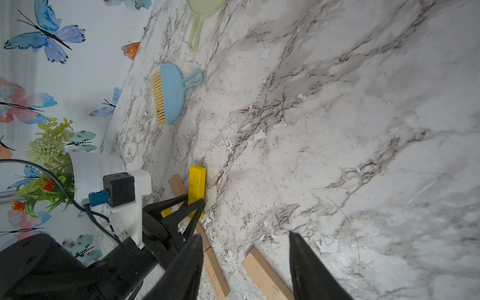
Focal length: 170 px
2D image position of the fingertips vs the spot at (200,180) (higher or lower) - Lower.
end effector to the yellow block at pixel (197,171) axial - 7.0 inches.
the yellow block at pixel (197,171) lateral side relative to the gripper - Left.
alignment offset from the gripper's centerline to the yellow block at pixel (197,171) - 3.0 inches left, 2.9 inches down.
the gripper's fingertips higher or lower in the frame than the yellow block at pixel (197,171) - Lower.
